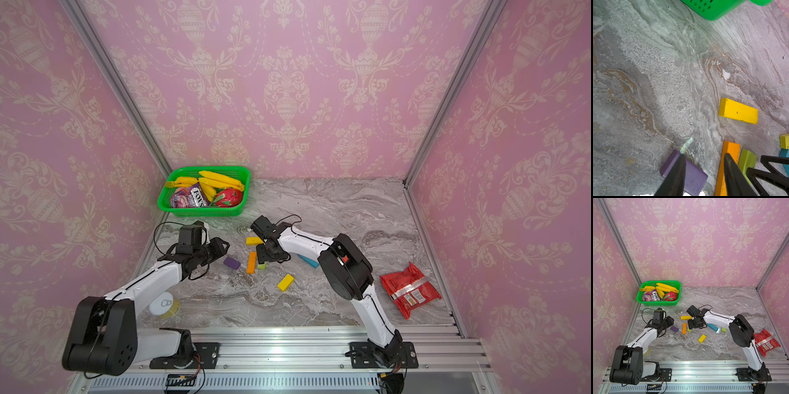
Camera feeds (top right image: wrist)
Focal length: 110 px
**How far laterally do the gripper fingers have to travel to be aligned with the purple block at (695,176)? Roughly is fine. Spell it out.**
Thirteen millimetres left.

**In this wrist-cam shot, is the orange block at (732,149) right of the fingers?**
Yep.

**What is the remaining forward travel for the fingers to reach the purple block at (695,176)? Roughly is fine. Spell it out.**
Twenty-three millimetres.

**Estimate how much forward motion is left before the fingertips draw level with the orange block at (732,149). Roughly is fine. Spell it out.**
Sixty-five millimetres.

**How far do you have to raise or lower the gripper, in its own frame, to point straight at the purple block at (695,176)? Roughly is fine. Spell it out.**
Sixty-seven millimetres down.

